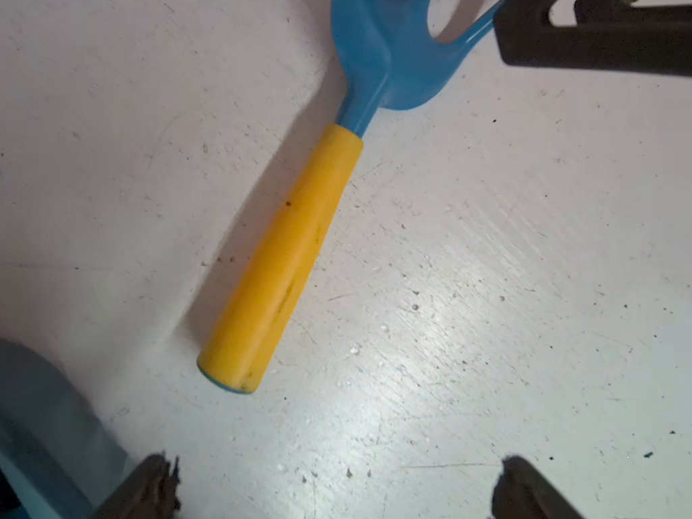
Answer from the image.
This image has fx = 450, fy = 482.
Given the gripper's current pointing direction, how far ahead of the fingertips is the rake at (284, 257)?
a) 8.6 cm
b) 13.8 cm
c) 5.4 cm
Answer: a
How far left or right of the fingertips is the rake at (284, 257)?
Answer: Left 1.8 cm.
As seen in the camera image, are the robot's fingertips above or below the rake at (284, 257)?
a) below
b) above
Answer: a
